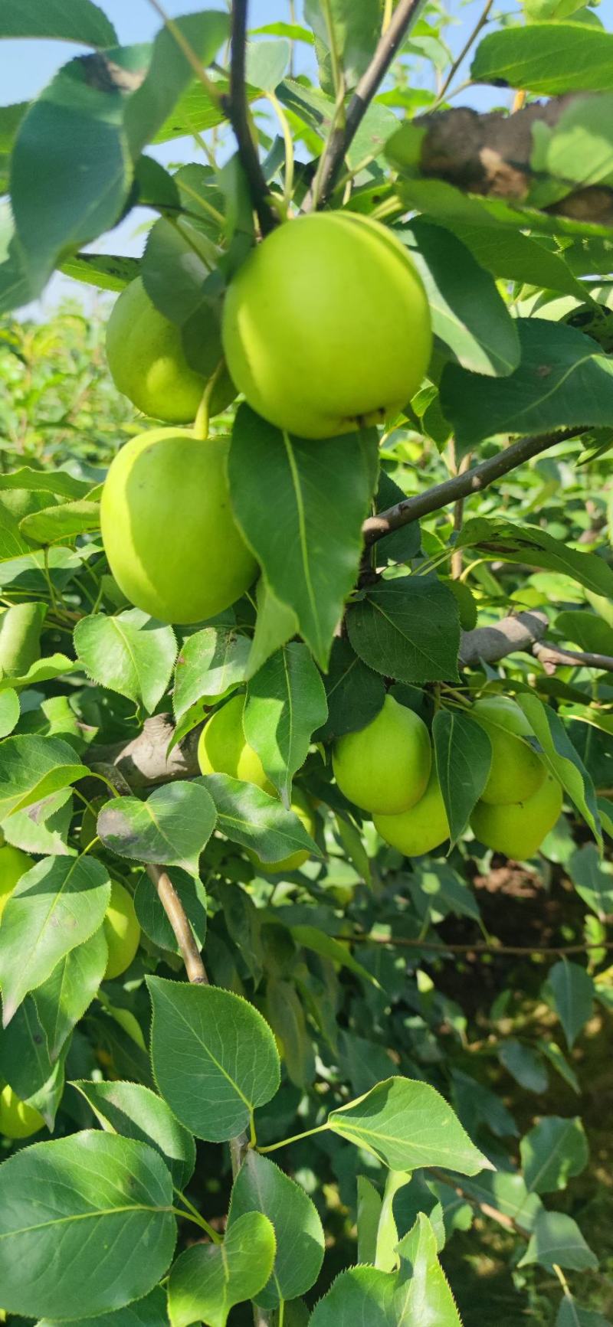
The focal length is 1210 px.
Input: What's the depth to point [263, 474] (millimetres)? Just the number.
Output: 396
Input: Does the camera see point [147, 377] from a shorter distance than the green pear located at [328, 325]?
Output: No
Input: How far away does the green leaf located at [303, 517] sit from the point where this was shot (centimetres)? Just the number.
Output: 39.1
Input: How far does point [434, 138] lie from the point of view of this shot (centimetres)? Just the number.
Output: 37.6
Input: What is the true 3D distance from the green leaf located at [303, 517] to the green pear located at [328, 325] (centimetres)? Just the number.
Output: 6.5
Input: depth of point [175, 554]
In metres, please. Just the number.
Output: 0.435
